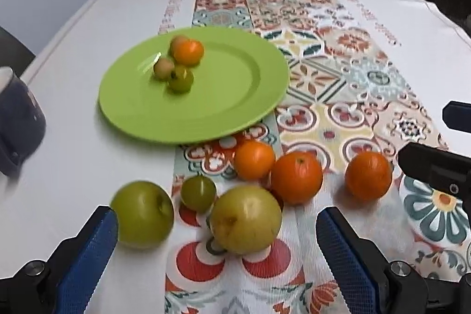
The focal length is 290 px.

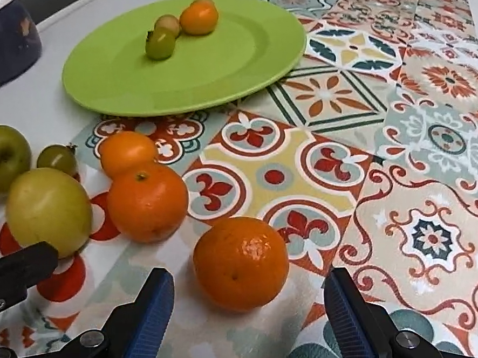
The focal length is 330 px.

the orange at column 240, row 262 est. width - 39 mm
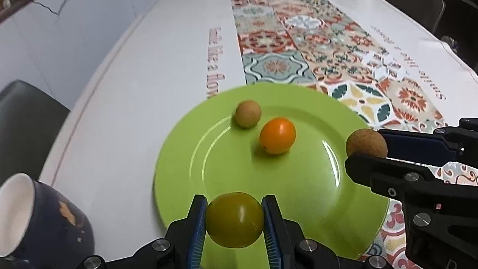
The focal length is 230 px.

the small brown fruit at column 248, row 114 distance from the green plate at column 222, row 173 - 65 mm
